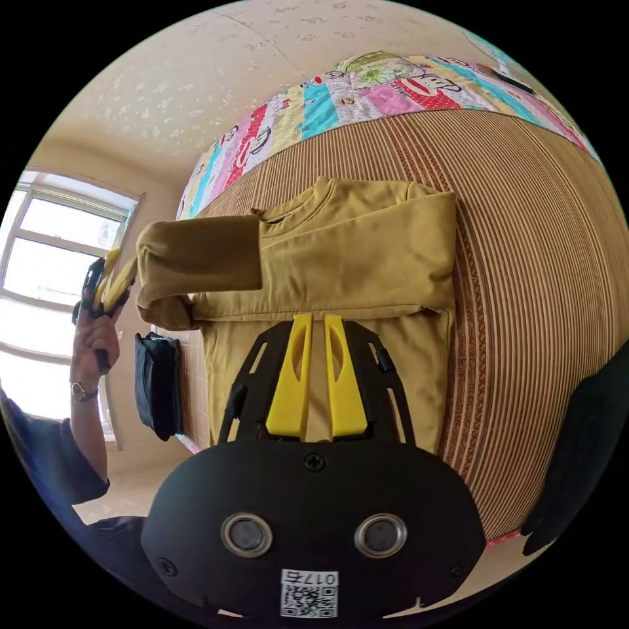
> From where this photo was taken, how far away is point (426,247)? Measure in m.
0.18 m
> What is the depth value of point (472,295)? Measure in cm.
17 cm
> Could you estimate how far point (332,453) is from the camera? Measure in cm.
5 cm
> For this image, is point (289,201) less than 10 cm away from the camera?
No
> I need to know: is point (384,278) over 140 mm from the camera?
Yes
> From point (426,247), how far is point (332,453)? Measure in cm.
22 cm
